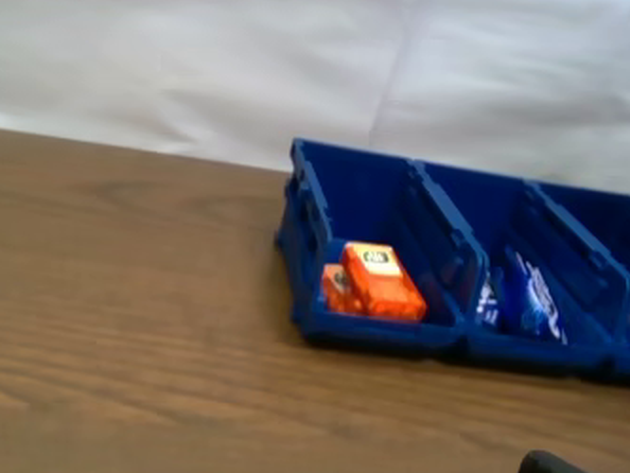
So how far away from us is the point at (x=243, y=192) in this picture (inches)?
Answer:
22.4 in
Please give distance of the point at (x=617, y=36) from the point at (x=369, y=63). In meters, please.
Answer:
0.226 m
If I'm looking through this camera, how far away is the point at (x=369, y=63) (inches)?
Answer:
22.8 in
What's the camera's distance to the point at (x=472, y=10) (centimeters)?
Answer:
57.6 cm
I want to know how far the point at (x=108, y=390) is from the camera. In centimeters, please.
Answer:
31.5 cm
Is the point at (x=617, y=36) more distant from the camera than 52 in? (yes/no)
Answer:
No
